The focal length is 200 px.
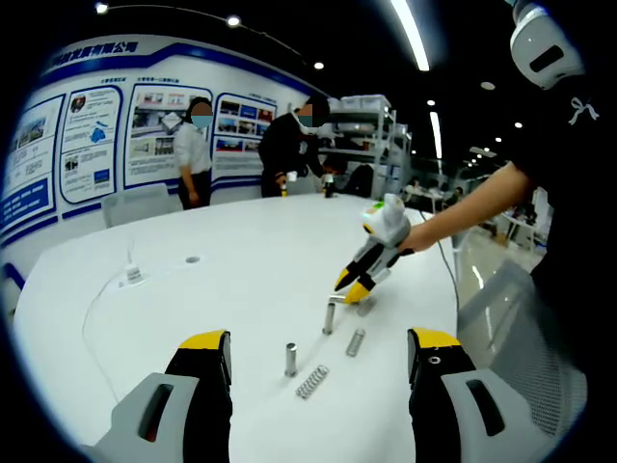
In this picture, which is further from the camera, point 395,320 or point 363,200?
point 363,200

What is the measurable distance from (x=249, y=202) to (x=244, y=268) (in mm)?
823

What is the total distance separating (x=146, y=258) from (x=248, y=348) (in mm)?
424

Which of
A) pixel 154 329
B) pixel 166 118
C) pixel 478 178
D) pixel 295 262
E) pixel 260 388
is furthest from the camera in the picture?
pixel 478 178

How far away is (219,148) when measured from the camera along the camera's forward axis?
2031 mm

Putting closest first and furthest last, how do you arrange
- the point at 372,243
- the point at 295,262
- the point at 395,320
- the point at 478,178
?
1. the point at 395,320
2. the point at 372,243
3. the point at 295,262
4. the point at 478,178

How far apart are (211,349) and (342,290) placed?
1.187ft

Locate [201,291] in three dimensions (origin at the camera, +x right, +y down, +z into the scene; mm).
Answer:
(-228, 110, 352)

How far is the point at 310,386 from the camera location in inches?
7.99

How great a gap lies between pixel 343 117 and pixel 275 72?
1.21m

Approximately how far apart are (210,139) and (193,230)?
1782 millimetres

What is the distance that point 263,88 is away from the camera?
215.2cm

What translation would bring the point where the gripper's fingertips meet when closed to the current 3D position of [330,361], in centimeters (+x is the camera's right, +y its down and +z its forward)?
(1.7, 11.5, 13.1)

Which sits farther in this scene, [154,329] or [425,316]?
[425,316]

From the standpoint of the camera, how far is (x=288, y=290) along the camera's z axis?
401mm

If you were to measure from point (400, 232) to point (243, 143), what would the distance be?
98.53 inches

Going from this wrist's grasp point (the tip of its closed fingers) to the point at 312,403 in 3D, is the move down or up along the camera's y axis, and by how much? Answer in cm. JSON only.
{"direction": "down", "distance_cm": 13.8}

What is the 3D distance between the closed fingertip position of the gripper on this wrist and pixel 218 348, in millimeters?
62

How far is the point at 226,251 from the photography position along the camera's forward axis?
1.755ft

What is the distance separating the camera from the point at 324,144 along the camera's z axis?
2.44 m

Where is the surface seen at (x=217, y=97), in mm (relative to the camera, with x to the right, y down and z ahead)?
(-1107, -1569, 1725)

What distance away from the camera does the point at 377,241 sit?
37.4cm

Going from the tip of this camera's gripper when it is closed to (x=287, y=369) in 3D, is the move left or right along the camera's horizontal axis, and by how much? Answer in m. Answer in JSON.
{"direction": "left", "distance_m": 0.038}

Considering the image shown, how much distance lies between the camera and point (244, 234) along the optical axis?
666mm

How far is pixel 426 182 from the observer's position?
178.58 inches

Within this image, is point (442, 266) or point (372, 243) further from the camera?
point (442, 266)

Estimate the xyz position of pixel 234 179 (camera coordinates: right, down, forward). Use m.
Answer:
(-1.013, -0.713, 2.366)
